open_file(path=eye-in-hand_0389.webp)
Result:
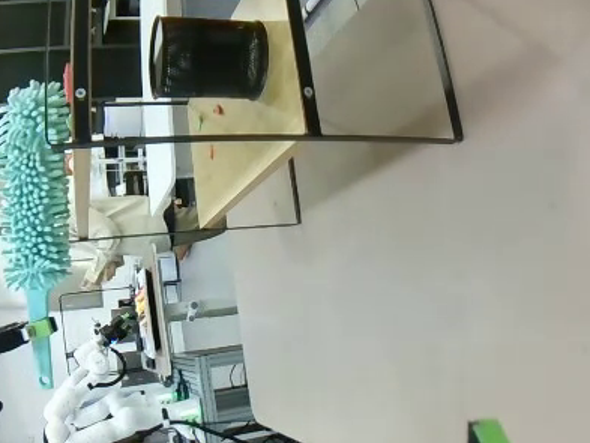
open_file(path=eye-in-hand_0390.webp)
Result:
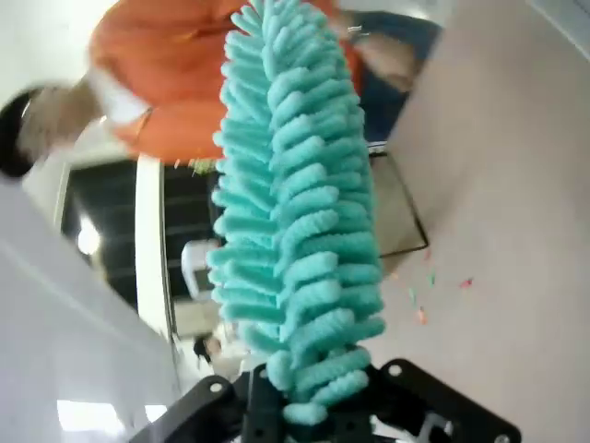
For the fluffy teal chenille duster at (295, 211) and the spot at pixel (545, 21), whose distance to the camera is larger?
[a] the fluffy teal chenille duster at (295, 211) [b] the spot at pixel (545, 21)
b
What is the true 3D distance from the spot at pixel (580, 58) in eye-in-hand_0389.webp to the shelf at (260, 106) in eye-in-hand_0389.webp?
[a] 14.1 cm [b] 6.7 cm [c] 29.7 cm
c
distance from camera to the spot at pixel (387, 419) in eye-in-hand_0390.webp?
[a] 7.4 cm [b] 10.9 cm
b
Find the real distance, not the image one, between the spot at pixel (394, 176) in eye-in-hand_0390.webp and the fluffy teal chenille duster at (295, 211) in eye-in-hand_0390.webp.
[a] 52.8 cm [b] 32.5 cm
a
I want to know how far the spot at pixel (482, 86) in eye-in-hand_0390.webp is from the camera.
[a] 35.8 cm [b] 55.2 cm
a
